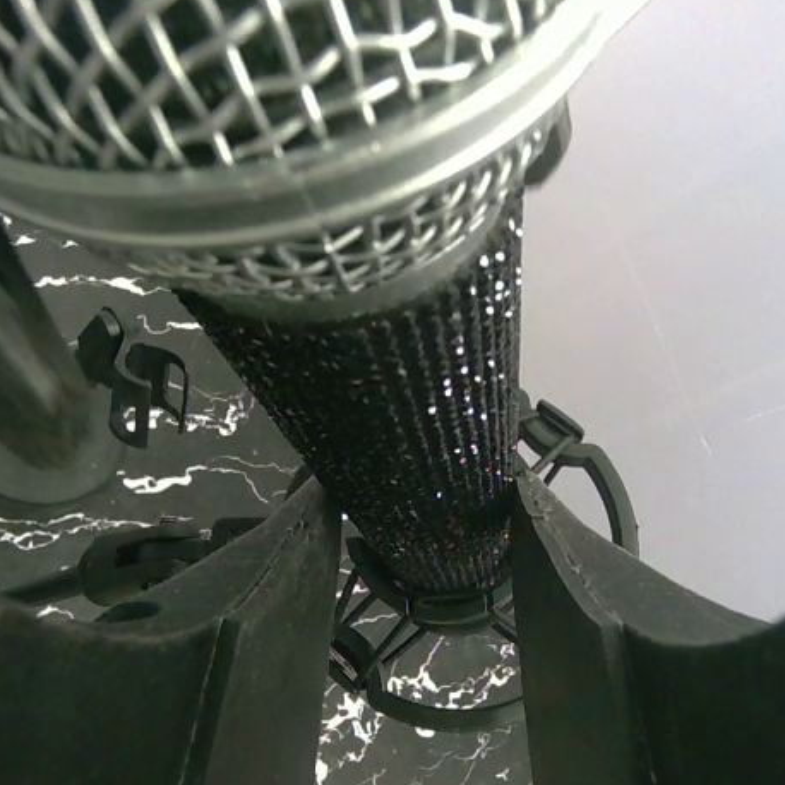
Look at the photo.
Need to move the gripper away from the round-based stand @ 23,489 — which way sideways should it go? Right
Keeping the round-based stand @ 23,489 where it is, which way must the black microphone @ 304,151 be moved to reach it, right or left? Left
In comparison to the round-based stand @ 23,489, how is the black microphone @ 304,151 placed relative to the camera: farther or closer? Closer
